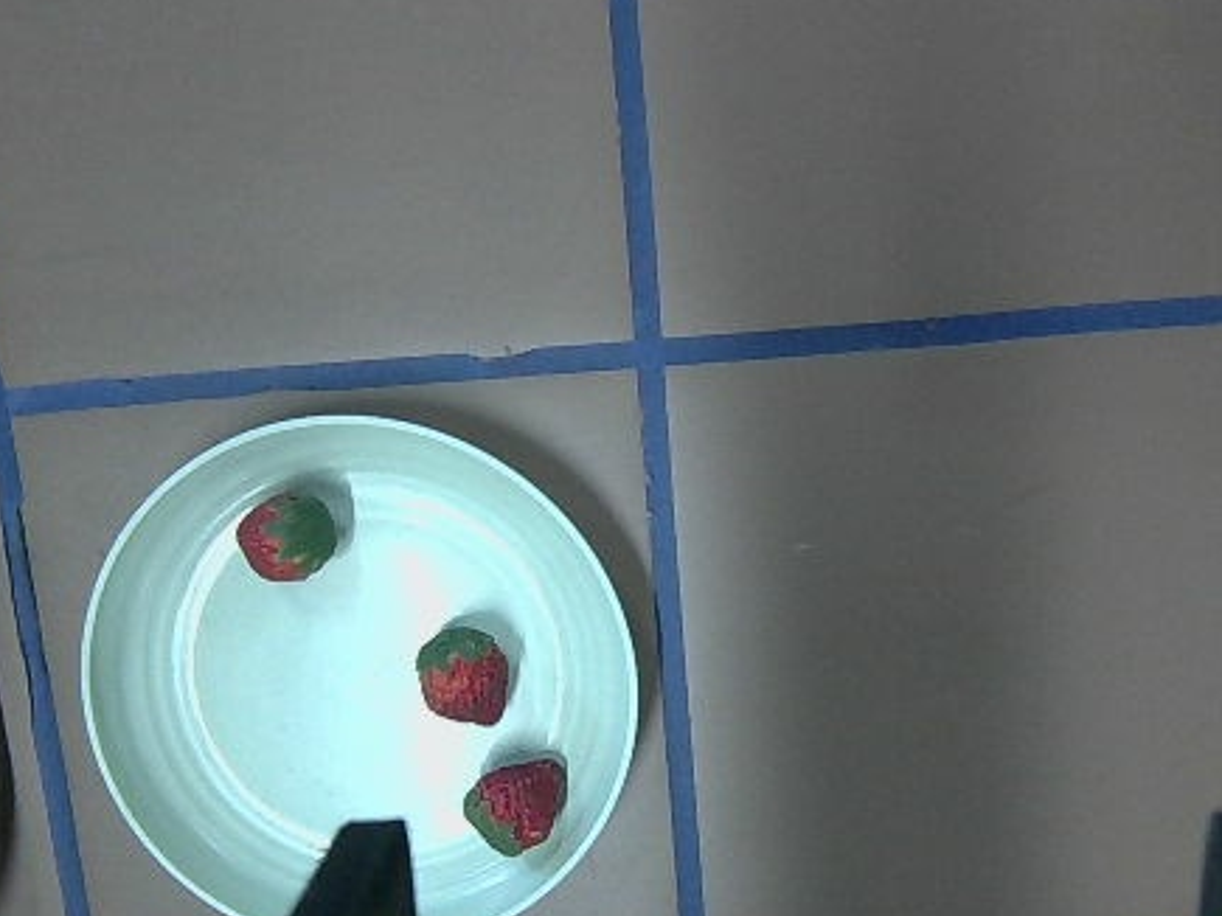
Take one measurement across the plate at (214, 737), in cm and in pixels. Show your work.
True span ≈ 19.7 cm
Edges: (83, 647), (639, 710)
Apparent span = √((639 − 83)² + (710 − 647)²) = 560 px
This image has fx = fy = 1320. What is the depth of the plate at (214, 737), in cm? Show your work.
Distance from the camera = focal length × true span / apparent span = 1320 × 19.7 / 560 = 46.4 cm
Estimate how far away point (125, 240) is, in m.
0.456
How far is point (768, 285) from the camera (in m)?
0.455
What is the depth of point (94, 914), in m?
0.507
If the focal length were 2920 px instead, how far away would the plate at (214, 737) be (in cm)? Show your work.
Distance from the camera = focal length × true span / apparent span = 2920 × 19.7 / 560 = 102.7 cm
